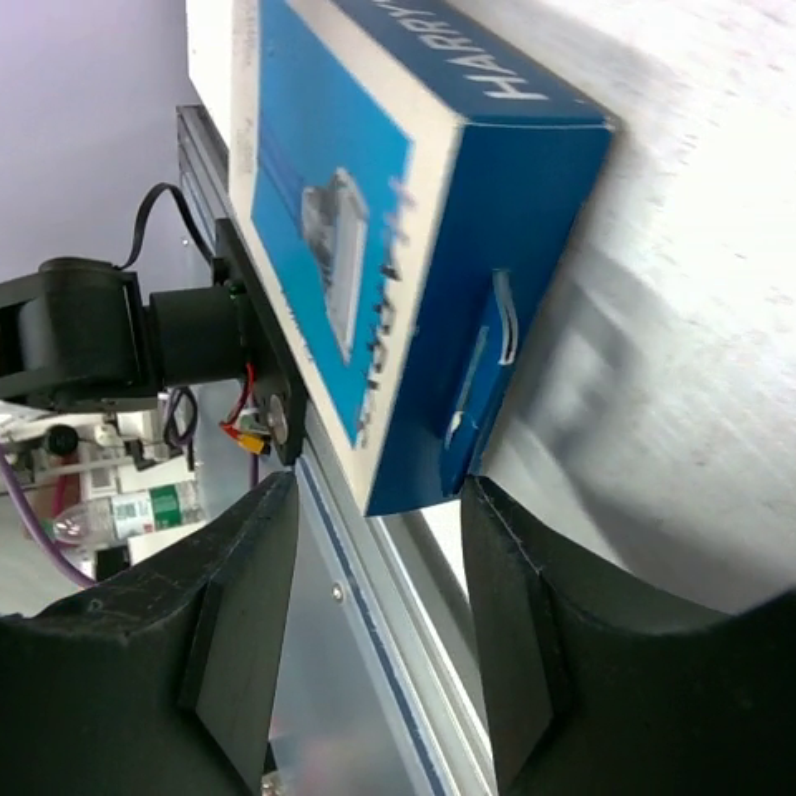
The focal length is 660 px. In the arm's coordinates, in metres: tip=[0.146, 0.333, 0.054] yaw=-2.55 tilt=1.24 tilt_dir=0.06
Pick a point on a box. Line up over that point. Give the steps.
Box: at (413, 169)
Going straight down, the gripper lands at: (535, 446)
Gap right in the image: about -0.001 m
Gap up in the image: about 0.066 m
Image right, in the arm's axes = (cos(yaw), sin(yaw)) = (cos(-2.55), sin(-2.55)) = (-0.830, -0.558)
Image up, in the arm's axes = (-sin(yaw), cos(yaw)) = (0.558, -0.830)
Move = gap right * image right + gap up * image up = -0.001 * (-0.830, -0.558) + 0.066 * (0.558, -0.830) = (0.038, -0.054) m
Goal = tip + move = (0.146, 0.333) + (0.038, -0.054) = (0.184, 0.279) m
Distance to move = sqrt(0.038^2 + (-0.054)^2) = 0.066 m
Lined up already (within 0.02 m)? 0.066 >= 0.02, so no
